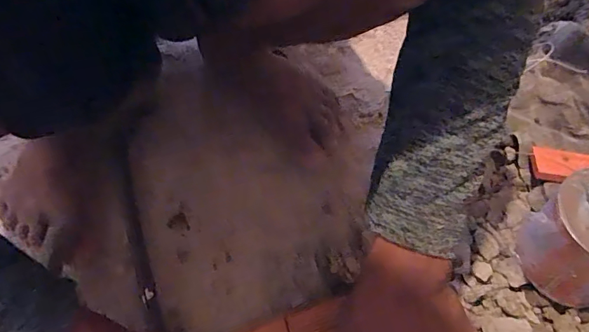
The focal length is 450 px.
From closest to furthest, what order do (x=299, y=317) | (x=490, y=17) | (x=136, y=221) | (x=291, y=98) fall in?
(x=490, y=17), (x=299, y=317), (x=136, y=221), (x=291, y=98)

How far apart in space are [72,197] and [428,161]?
15.28 inches

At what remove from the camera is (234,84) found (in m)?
0.573

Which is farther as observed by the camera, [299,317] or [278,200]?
[278,200]

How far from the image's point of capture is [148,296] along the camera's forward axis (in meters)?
0.451

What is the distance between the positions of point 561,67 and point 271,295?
0.445m

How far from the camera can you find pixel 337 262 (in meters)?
0.457

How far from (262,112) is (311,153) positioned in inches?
3.22

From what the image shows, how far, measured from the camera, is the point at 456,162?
27.2 cm

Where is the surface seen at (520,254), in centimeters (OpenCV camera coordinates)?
(22.2, 8.6, 41.2)

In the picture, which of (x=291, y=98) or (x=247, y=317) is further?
(x=291, y=98)

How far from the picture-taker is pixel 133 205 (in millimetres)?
505

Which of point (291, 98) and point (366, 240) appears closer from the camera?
point (366, 240)

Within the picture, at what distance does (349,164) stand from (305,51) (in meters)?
0.176

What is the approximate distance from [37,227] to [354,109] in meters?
0.367

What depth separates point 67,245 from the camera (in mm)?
472

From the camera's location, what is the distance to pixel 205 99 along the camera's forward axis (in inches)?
22.38

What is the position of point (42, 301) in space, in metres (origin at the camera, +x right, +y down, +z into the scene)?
(-0.178, 0.097, 0.335)

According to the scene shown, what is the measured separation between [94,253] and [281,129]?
23.9 cm

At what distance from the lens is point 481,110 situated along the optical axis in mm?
275

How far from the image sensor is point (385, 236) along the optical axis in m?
0.280

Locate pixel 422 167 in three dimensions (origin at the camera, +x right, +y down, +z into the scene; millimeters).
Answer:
(81, 1, 276)

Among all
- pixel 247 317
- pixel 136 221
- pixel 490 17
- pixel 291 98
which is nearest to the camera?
pixel 490 17
